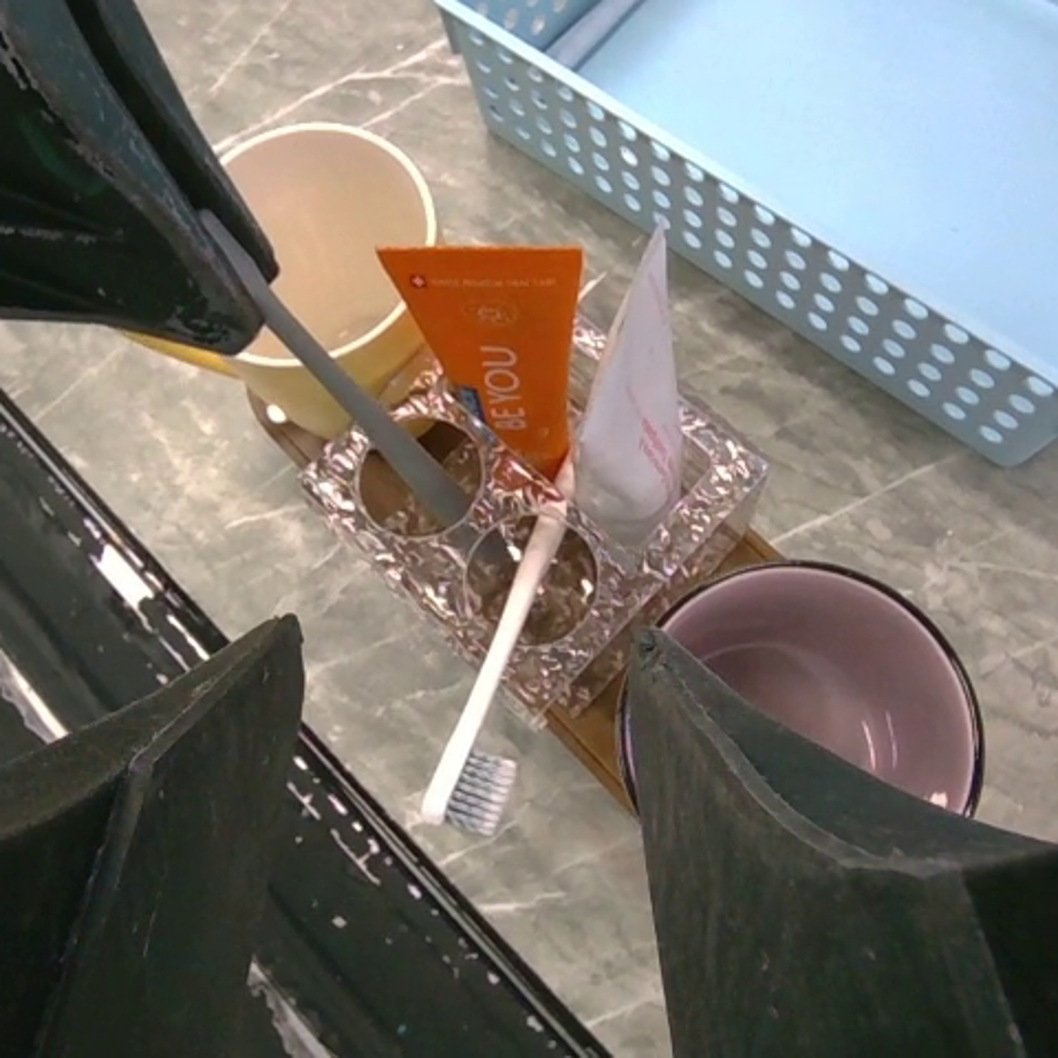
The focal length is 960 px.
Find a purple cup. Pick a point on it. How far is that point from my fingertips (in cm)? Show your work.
Where the fingertips would meet: at (458, 645), depth ≈ 14.9 cm
Purple cup: at (799, 629), depth ≈ 27.4 cm
Forward = object depth − fingertip depth = 27.4 − 14.9 = 12.5 cm
Right of the fingertips ≈ 9.3 cm
Down from the fingertips ≈ 1.1 cm
Straight-line distance = √(forward² + right² + down²) = √(12.5² + 9.3² + 1.1²) = 15.6 cm
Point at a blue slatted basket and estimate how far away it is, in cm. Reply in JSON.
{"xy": [968, 177], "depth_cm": 39.1}
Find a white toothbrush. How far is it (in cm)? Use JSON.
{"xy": [468, 792], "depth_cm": 21.3}
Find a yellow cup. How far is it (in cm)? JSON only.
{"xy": [331, 186], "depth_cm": 30.7}
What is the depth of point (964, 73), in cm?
40.4
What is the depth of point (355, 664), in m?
0.376
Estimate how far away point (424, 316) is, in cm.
23.5
